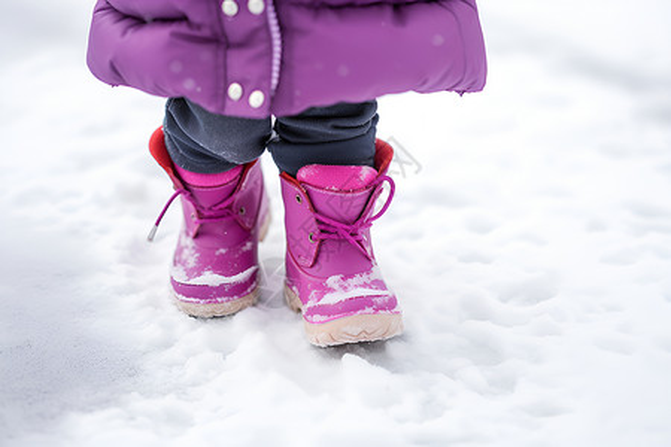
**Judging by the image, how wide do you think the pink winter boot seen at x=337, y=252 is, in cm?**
7.0 centimetres

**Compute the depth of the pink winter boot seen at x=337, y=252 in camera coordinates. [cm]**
81.5 centimetres

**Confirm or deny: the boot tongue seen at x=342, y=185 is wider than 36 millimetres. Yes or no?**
Yes

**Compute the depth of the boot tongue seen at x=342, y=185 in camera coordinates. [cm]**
79.2 centimetres

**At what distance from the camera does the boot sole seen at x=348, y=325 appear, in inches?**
30.9 inches

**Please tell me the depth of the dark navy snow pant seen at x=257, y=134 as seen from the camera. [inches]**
31.5 inches

